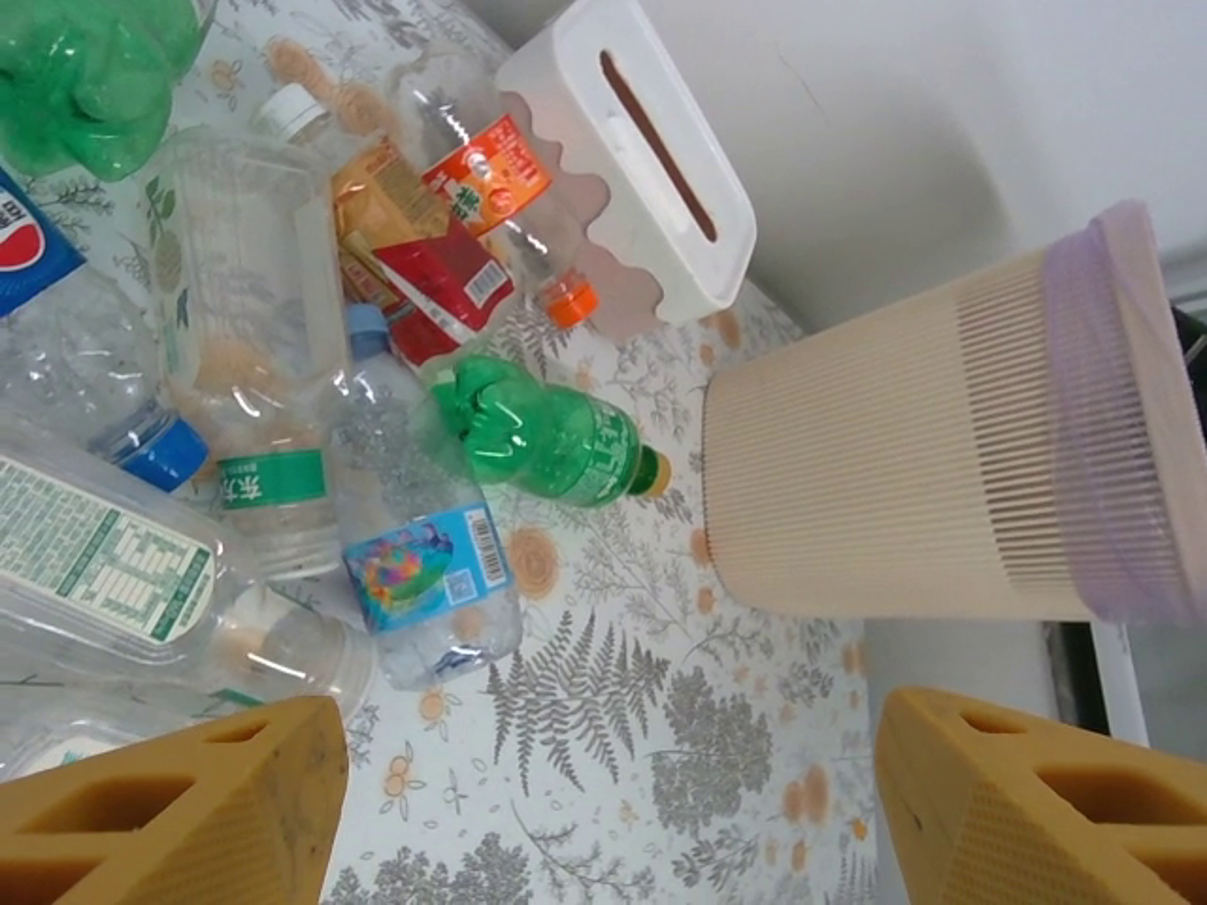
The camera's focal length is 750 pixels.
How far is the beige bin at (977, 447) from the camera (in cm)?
46.7
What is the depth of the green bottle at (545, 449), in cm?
38.2
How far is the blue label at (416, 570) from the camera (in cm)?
29.7
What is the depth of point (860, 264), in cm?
76.0
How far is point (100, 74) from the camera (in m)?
0.229
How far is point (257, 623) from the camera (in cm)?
24.6
